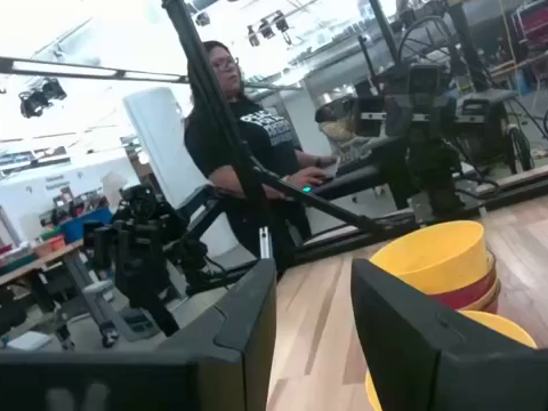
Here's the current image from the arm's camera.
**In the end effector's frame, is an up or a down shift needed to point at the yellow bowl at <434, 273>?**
down

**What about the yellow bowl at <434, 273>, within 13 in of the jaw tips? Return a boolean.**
true

